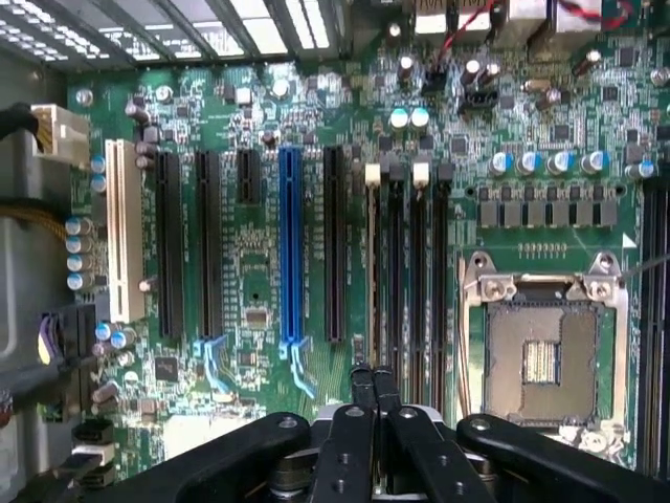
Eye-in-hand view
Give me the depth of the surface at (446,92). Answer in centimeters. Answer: 18.9
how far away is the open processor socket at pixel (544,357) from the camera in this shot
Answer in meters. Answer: 0.189
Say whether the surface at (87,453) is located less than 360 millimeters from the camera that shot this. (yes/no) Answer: Yes.
